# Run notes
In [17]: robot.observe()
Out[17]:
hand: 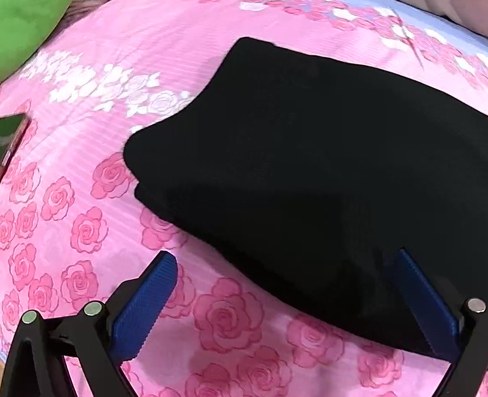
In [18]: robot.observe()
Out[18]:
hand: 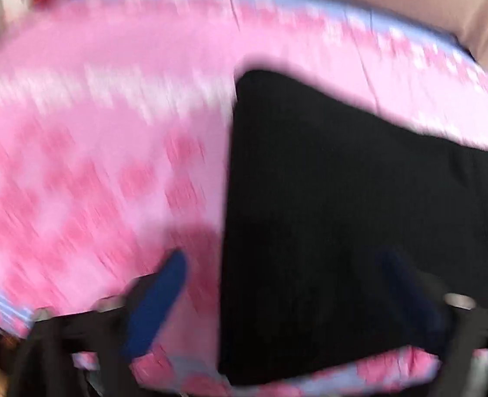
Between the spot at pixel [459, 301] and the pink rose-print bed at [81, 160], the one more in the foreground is the spot at pixel [459, 301].
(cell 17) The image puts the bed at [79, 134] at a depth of 185 mm.
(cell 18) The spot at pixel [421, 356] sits 135 mm from the camera.
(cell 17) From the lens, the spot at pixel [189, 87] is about 203 mm away.
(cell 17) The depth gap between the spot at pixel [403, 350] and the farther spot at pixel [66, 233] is 38 mm.
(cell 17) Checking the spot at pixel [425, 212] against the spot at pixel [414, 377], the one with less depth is the spot at pixel [414, 377].
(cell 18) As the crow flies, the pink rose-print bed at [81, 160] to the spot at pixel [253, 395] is 221 mm.
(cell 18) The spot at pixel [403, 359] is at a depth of 136 mm.
